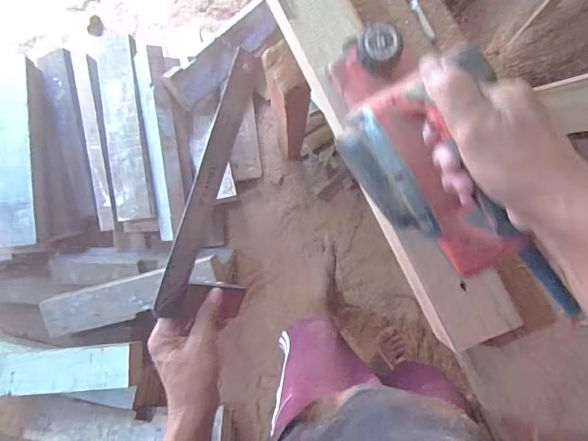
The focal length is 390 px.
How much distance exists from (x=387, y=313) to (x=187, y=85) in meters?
0.89

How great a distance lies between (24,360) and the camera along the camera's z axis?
1063mm

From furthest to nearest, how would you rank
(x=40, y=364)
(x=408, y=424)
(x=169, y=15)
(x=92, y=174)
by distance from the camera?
(x=169, y=15) > (x=92, y=174) > (x=40, y=364) > (x=408, y=424)

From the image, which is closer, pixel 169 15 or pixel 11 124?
pixel 11 124

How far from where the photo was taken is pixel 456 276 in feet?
1.36

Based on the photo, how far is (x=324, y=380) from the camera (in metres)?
0.62

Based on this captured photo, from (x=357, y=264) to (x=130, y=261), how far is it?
0.69 metres

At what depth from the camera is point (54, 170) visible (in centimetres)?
117.4

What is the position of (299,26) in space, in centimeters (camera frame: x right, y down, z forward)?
(0.6, -22.7, 45.9)

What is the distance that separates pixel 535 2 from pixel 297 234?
2.756 feet

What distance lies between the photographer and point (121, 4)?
1.34 meters

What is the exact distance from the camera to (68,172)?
1231mm

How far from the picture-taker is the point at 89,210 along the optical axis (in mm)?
1191

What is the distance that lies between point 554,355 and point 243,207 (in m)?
0.94

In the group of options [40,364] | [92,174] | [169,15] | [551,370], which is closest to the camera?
[551,370]

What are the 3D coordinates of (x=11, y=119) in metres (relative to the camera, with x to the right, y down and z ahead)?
(-0.771, -0.276, 1.071)

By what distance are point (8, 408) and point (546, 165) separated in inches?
62.82

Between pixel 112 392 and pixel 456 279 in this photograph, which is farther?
pixel 112 392

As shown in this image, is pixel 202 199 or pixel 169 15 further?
pixel 169 15

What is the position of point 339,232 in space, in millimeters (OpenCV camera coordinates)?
(141, 36, 1223)

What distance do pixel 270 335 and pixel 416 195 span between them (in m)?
1.00

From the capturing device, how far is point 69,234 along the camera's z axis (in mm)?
1179

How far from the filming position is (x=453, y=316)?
41.3 cm
